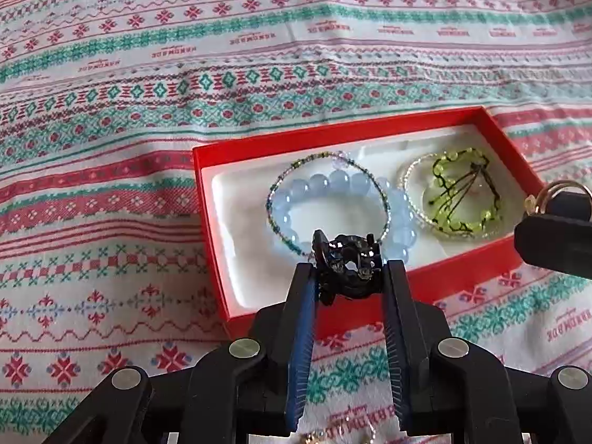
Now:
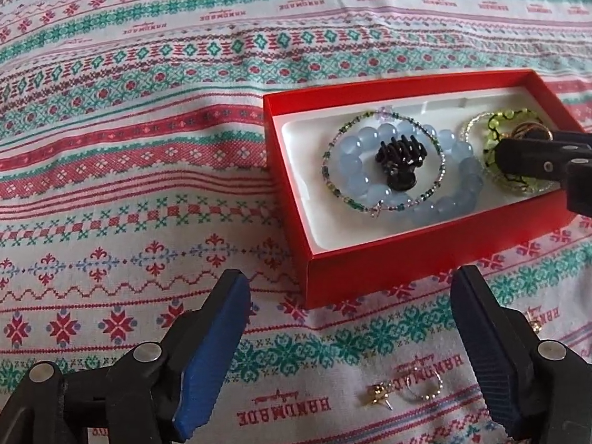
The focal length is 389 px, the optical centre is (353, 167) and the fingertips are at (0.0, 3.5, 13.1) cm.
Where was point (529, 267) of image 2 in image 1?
[471, 316]
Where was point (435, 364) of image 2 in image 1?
[368, 414]
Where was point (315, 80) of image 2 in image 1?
[257, 122]
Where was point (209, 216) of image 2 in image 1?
[146, 266]
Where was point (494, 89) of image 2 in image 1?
[439, 129]
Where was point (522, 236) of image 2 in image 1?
[467, 281]
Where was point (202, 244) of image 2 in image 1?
[138, 295]
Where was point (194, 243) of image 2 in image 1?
[131, 293]
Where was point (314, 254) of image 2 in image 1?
[231, 316]
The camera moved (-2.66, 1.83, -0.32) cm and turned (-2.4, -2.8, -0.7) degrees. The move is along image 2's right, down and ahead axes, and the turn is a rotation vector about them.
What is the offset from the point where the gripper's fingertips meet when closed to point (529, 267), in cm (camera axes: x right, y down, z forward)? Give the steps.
Same point in image 1: (471, 316)
Lens distortion: too large to triangulate
Estimated depth ≈ 20.2 cm
Right of the camera ≈ 10.2 cm
Down from the camera ≈ 5.8 cm
Offset = (right, down, depth) - fingertips = (10.2, 5.8, 20.2) - (0.0, 3.5, 13.1) = (10.2, 2.3, 7.1) cm
Between the fingers? no
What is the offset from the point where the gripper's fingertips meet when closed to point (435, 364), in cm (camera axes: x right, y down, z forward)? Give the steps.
Same point in image 1: (368, 414)
Lens distortion: too large to triangulate
Estimated depth ≈ 17.3 cm
Right of the camera ≈ 4.1 cm
Down from the camera ≈ 9.8 cm
Offset = (right, down, depth) - fingertips = (4.1, 9.8, 17.3) - (0.0, 3.5, 13.1) = (4.1, 6.3, 4.2) cm
Between the fingers? no
